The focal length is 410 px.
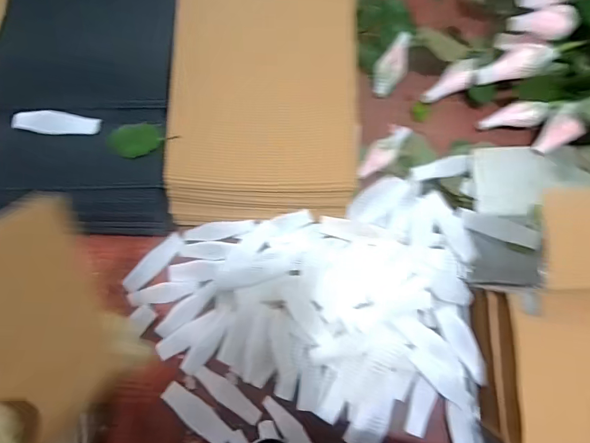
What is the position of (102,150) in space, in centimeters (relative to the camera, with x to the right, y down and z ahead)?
(-21.4, -7.9, 44.5)

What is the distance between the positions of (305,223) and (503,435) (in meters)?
0.286

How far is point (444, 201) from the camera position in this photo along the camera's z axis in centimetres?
50.1

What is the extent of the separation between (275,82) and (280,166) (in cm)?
10.5

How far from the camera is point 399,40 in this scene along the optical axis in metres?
0.544

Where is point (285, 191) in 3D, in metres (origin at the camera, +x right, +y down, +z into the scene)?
(-0.015, -0.040, 0.547)

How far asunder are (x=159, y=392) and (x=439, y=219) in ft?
1.291

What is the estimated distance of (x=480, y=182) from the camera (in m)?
0.521

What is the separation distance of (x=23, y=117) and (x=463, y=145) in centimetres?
52.3

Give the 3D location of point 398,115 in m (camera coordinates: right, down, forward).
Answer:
(0.137, -0.141, 0.559)

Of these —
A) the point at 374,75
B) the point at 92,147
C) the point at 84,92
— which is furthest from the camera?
the point at 374,75

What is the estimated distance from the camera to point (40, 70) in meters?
0.451

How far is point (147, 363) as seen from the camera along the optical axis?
0.487 metres

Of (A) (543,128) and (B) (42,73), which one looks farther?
(A) (543,128)

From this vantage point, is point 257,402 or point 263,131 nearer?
point 257,402

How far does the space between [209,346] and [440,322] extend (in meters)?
0.268

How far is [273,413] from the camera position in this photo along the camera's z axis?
0.466m

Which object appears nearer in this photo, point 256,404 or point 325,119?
point 256,404

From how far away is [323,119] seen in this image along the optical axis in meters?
0.540

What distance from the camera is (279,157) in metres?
0.534

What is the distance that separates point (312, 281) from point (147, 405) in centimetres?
25.1

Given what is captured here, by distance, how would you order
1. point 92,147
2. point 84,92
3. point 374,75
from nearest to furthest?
1. point 92,147
2. point 84,92
3. point 374,75

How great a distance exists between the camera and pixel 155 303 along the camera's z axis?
19.64 inches
